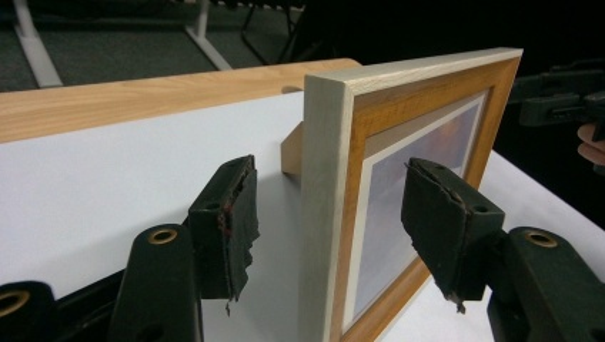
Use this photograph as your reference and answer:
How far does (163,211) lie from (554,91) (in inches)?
14.88

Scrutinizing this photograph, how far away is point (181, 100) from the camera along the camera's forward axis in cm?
39.6

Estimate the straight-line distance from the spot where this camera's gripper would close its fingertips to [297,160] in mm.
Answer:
211

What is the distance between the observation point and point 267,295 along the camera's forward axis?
0.240m

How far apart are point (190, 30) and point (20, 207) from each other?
5.817 ft

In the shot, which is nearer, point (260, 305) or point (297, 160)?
point (260, 305)

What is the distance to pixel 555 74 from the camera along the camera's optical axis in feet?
0.950

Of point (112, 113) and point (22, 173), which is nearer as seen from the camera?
point (22, 173)

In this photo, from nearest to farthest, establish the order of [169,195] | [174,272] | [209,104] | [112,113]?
[174,272] < [169,195] < [112,113] < [209,104]

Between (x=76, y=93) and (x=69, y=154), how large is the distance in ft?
0.379

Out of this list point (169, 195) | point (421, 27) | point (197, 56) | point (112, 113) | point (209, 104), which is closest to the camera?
point (169, 195)

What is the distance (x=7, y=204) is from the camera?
0.224 m

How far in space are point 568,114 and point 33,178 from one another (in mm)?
454

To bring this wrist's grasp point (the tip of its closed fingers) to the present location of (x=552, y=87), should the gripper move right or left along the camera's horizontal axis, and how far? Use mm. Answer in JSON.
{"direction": "right", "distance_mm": 230}

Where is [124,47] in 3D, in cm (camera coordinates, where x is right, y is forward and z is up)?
(-84.0, 145.2, 58.5)

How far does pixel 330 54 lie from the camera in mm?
1552

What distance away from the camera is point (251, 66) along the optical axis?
1.712 metres

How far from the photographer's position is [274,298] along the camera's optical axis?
240mm

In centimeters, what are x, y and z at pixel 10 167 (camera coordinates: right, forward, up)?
(-23.1, 24.4, 0.3)

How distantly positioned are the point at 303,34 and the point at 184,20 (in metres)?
0.757

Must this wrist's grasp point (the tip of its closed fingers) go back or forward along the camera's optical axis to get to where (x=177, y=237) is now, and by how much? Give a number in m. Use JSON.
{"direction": "back", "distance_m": 0.042}

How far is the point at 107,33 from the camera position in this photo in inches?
58.73

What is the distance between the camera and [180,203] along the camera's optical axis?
271mm

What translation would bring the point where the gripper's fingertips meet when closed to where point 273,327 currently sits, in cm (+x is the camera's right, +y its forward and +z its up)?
(-3.1, 11.1, -10.6)

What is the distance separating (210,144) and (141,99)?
120 millimetres

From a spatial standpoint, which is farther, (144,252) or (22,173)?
(22,173)

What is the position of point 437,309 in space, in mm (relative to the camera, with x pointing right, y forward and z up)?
(123, 281, -127)
